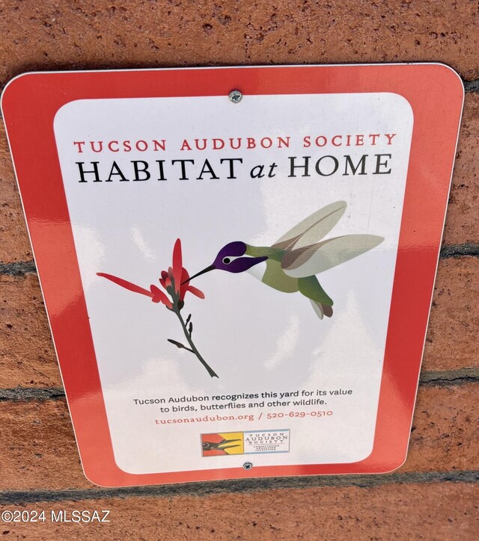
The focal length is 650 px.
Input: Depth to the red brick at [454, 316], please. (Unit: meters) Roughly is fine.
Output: Approx. 0.34 metres
